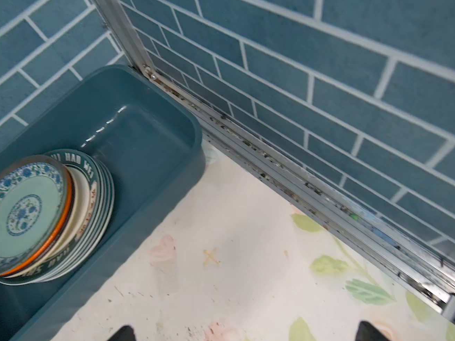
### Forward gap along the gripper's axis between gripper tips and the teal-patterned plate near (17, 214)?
21.7 cm

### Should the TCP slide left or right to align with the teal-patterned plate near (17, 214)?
left

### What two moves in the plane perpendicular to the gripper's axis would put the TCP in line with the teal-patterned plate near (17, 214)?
left 29.9 cm; down 6.9 cm

